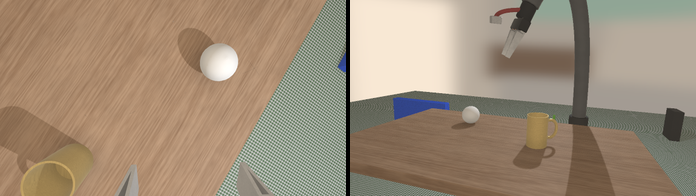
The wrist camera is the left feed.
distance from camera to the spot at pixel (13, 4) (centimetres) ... 34
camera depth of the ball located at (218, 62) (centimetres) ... 33
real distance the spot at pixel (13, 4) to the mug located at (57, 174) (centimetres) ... 32
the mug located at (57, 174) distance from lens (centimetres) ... 34
